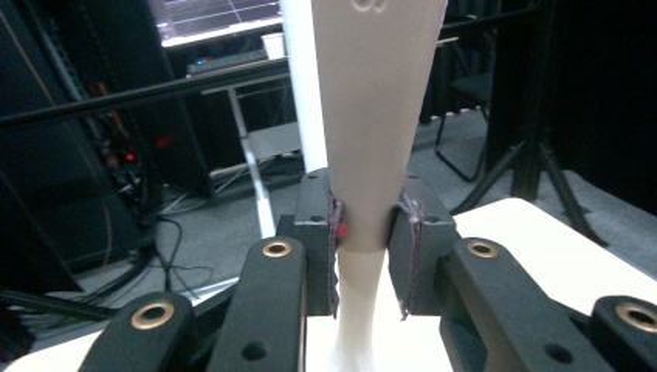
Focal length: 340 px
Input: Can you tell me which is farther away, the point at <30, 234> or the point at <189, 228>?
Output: The point at <189, 228>
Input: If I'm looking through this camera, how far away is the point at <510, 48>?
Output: Roughly 120.7 cm
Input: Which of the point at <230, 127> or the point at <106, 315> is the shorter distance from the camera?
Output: The point at <106, 315>
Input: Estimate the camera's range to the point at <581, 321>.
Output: Roughly 6.2 cm
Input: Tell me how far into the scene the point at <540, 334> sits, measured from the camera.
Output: Roughly 5.1 cm
